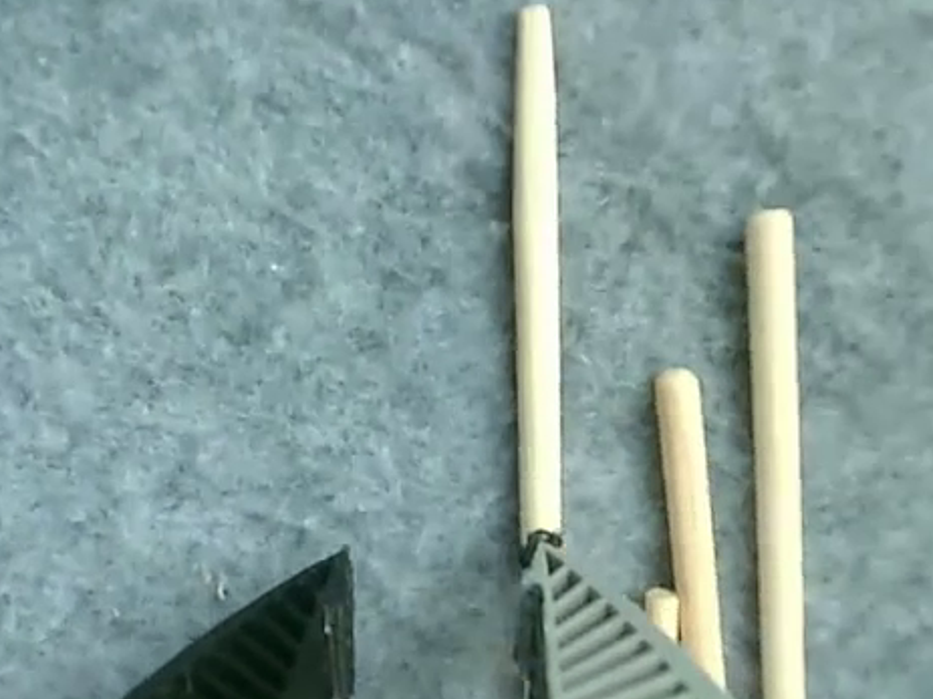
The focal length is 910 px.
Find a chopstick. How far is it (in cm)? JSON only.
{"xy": [535, 266], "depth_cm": 11.8}
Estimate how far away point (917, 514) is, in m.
0.129
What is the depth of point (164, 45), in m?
0.112
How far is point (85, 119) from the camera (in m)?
0.114
